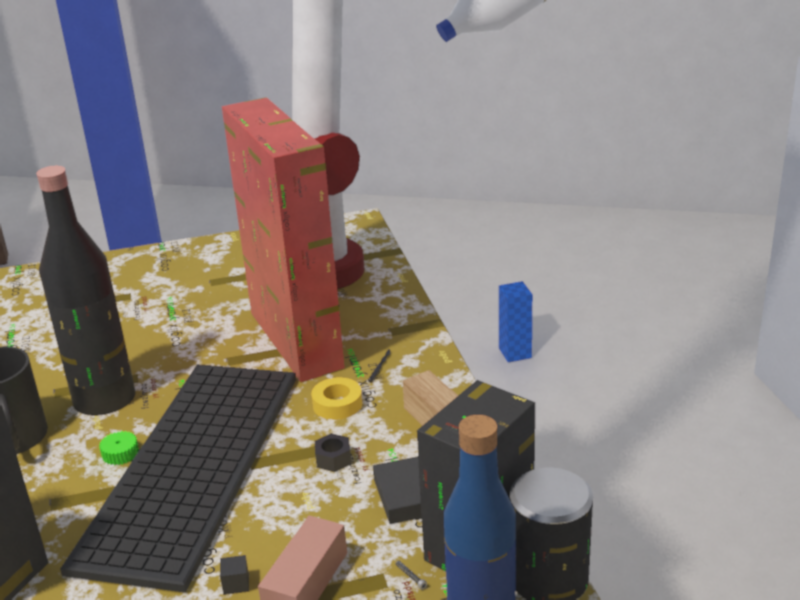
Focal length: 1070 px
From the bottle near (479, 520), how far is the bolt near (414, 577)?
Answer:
0.180 m
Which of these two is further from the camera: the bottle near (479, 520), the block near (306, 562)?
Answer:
the block
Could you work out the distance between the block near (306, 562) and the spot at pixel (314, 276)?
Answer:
0.376 m
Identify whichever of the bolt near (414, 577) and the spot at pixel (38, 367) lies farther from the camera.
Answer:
the spot at pixel (38, 367)
